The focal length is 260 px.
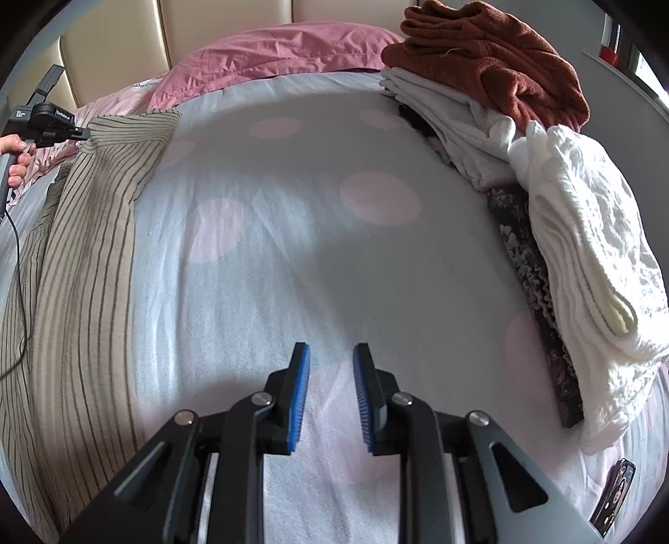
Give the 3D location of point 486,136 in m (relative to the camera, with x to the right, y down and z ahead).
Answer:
(0.152, -0.145, 0.190)

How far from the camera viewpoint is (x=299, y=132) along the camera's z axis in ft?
0.889

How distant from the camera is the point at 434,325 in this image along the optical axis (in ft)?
0.491

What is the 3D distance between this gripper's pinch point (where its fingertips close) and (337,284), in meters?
0.052

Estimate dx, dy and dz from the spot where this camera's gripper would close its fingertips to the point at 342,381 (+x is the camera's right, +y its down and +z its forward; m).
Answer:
(0.005, 0.015, 0.007)

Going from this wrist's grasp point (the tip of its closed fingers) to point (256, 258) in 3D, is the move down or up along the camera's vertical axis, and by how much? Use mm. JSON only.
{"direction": "up", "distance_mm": 55}

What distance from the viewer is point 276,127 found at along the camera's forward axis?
0.283 meters

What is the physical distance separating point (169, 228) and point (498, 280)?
0.273 metres

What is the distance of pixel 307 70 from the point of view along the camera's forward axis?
1.501 feet

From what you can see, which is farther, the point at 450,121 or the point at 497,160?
the point at 450,121

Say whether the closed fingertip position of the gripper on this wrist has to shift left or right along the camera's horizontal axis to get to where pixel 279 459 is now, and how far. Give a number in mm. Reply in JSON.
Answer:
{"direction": "left", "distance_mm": 29}

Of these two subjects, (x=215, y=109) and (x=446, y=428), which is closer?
(x=446, y=428)

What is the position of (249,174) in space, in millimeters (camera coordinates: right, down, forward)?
(-80, -108, 230)

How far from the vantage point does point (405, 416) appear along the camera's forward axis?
74 millimetres

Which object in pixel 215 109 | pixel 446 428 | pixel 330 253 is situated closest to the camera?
pixel 446 428

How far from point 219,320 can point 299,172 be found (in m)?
0.152

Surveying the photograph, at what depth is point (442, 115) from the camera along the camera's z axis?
0.777 feet

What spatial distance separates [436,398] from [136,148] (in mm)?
444

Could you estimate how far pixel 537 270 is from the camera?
0.141m

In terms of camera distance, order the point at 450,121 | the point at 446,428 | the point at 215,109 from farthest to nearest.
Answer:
1. the point at 215,109
2. the point at 450,121
3. the point at 446,428

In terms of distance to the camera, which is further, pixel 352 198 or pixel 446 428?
pixel 352 198

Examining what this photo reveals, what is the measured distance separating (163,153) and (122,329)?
0.270m

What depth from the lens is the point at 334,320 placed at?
154 millimetres

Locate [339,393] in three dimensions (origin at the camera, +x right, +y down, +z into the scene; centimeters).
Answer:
(0.5, 5.8, 13.2)

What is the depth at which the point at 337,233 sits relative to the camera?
18.7 cm

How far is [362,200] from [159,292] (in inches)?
6.92

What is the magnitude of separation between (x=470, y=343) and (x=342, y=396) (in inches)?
3.31
